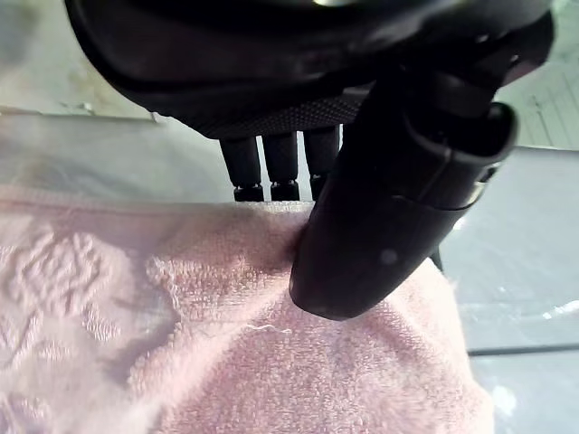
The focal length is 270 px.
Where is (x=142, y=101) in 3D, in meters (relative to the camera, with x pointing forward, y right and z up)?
(0.060, -0.034, 0.027)

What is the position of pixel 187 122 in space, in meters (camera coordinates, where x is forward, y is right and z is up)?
(0.071, -0.029, 0.027)

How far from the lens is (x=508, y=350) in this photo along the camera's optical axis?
28.2cm

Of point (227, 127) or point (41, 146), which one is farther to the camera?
point (41, 146)

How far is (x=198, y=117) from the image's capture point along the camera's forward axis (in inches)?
2.69

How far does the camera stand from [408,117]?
5.0 centimetres

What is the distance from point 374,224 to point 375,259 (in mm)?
11

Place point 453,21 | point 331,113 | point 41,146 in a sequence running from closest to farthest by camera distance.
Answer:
point 453,21
point 331,113
point 41,146

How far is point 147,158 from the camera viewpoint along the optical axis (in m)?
0.277

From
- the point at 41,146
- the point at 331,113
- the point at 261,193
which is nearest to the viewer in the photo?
the point at 331,113

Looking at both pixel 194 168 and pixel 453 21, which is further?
pixel 194 168

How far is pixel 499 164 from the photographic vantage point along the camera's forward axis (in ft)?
0.166

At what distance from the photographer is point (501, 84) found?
0.156 ft

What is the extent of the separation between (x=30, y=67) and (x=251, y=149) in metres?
0.229

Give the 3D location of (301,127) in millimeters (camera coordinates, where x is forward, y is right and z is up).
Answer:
(81, 0, 29)

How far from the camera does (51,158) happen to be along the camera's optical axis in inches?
10.02

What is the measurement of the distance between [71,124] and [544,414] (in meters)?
0.535

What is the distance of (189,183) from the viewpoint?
0.910 ft

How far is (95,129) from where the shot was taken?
10.74 inches

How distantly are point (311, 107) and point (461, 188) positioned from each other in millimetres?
38

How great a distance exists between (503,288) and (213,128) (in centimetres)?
34.9

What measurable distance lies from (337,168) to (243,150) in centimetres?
7.6

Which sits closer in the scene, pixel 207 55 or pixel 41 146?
pixel 207 55
